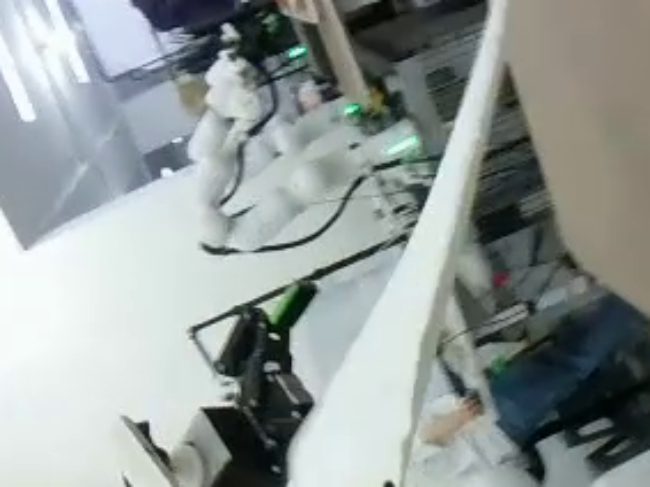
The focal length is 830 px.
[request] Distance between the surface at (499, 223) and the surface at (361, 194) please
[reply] 55cm
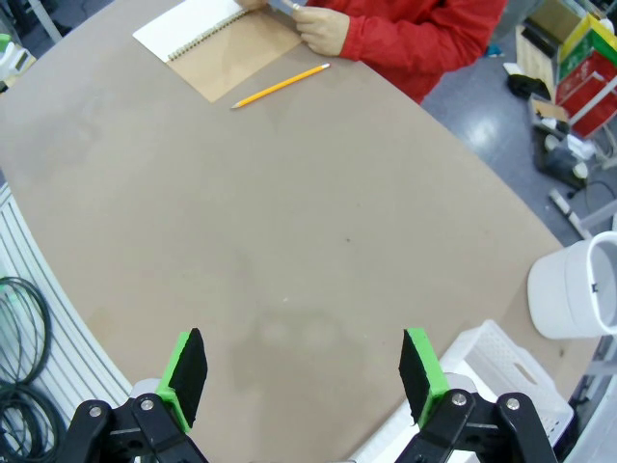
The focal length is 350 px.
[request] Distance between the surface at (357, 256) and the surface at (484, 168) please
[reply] 26cm
